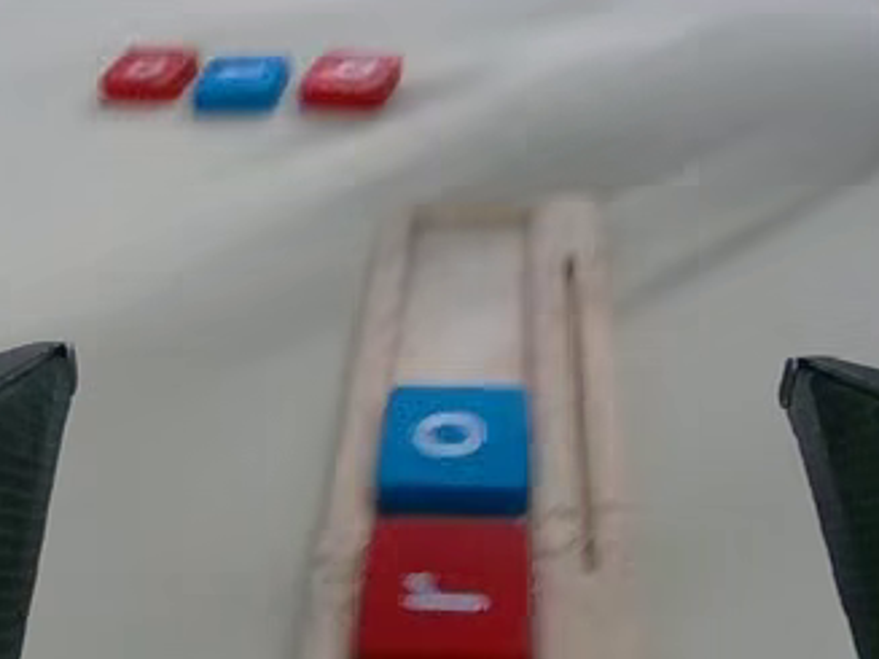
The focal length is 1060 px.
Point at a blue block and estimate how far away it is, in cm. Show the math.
Position in the image: (452, 447)
Endpoints: (380, 450), (528, 450)
Size in pixels = 528 − 380 = 148 px
Actual size ≈ 2.9 cm
Distance from the camera = focal length × actual size / size in pixels = 1060 × 2.9 / 148 = 20.8 cm
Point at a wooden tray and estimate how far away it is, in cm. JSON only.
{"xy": [482, 294], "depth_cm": 25.9}
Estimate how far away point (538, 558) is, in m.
0.194
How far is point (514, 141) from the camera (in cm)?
32.6
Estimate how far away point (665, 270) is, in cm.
26.7
